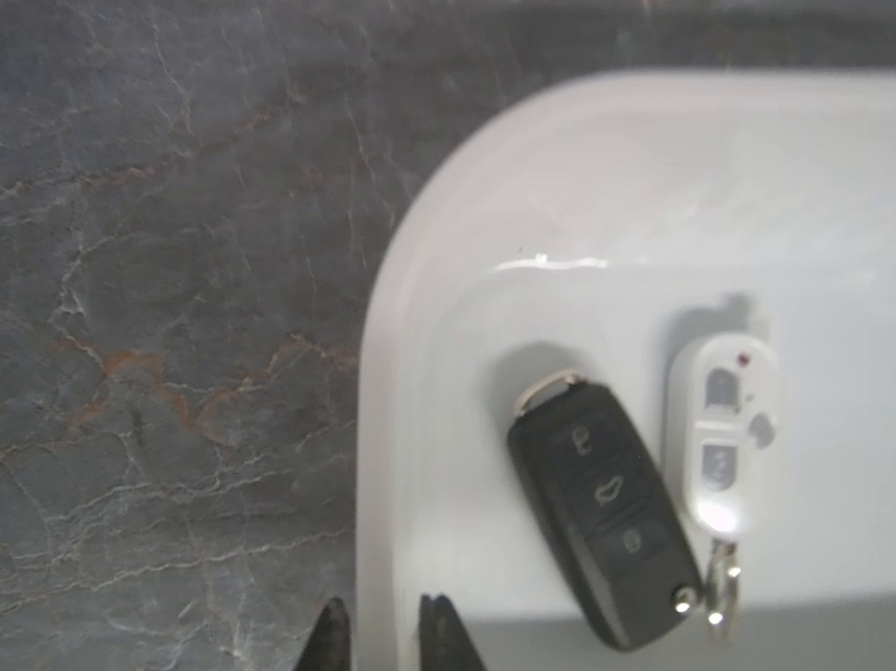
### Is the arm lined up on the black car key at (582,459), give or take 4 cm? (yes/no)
no

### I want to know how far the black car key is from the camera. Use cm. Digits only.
12.7

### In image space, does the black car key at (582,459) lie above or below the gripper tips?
above

